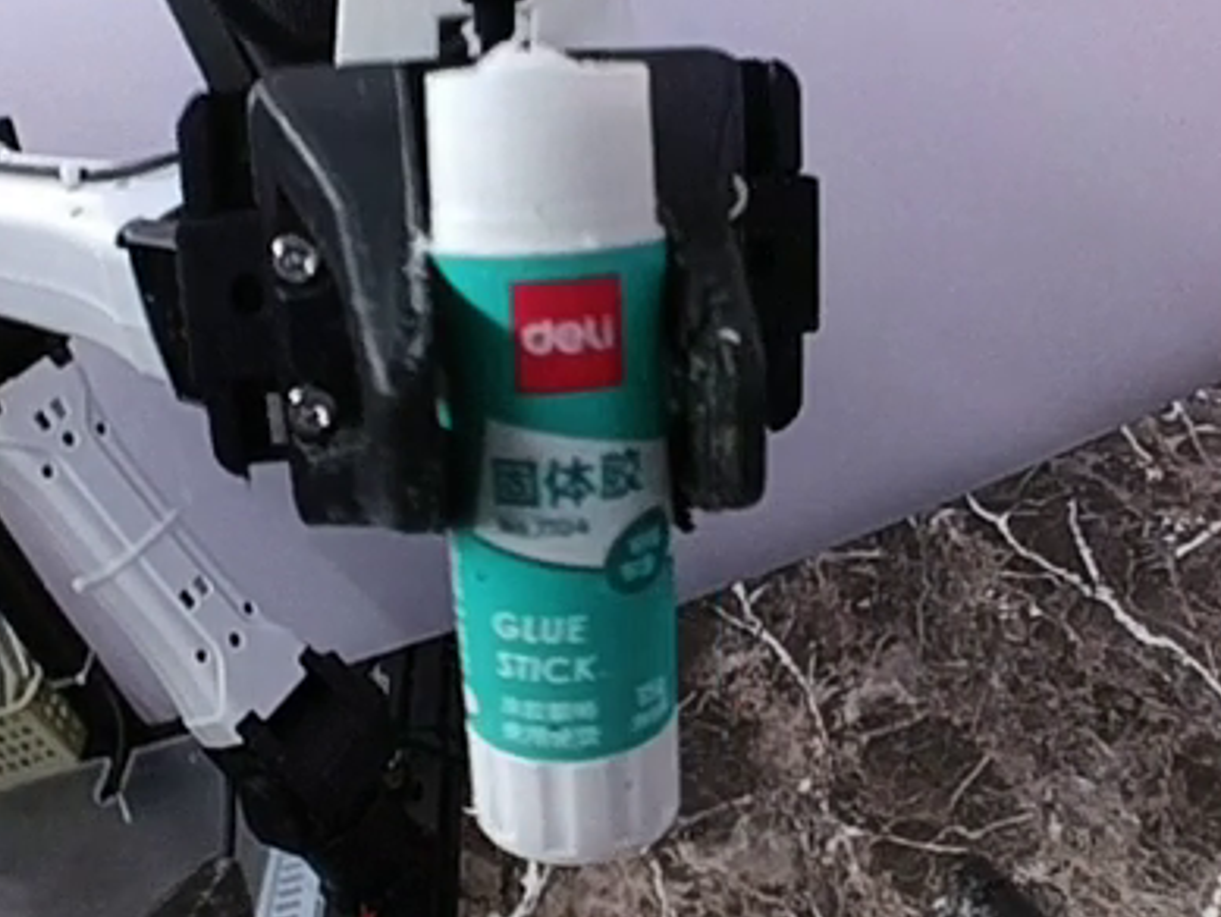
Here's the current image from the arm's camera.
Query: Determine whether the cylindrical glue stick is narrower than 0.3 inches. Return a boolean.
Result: false
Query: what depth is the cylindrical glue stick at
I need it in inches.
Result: Depth: 3.6 inches.
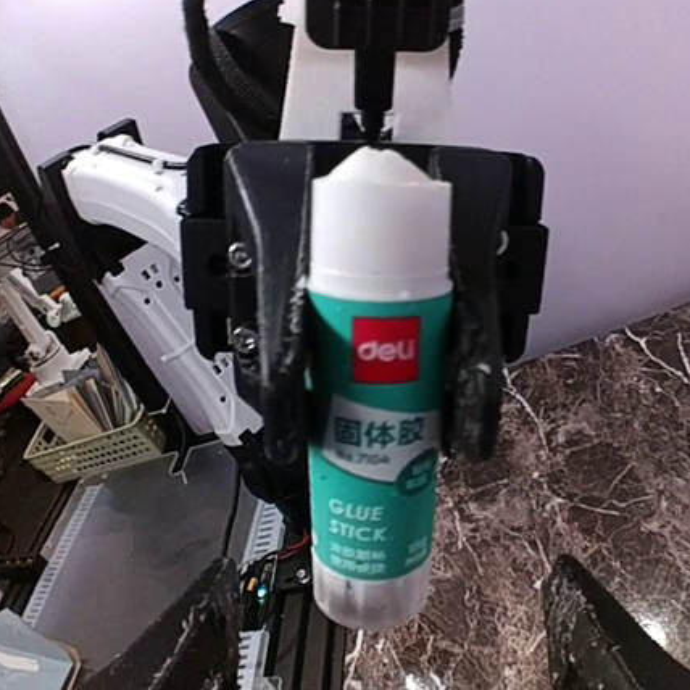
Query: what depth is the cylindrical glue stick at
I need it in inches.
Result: Depth: 3.0 inches.
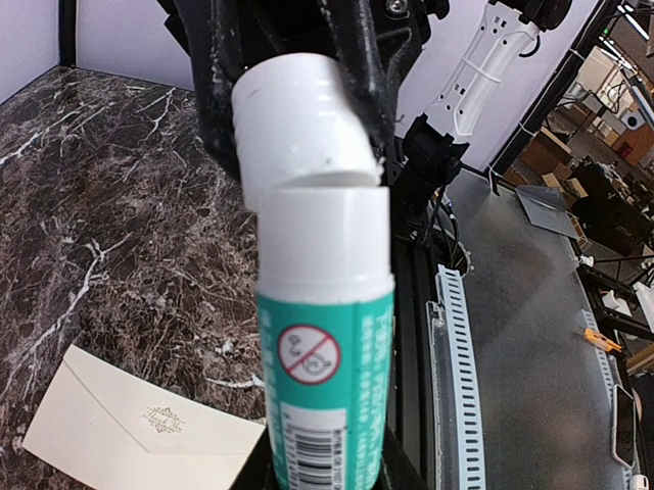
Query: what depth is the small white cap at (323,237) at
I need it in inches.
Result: Depth: 1.9 inches.
